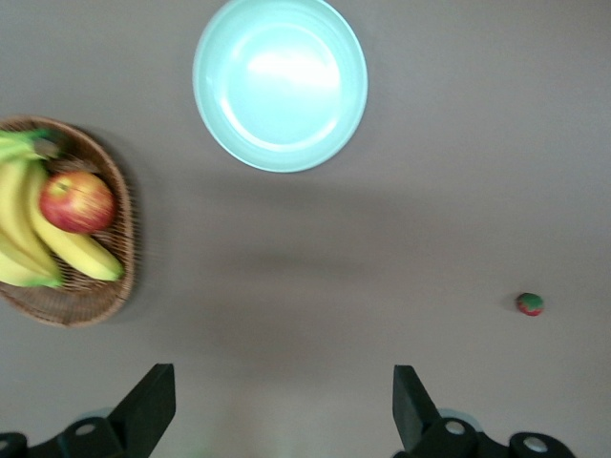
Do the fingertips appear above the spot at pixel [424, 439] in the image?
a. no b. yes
b
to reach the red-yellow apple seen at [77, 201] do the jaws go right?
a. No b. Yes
a
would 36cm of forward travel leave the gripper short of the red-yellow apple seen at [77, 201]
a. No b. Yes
a
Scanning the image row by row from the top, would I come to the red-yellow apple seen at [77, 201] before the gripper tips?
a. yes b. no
a
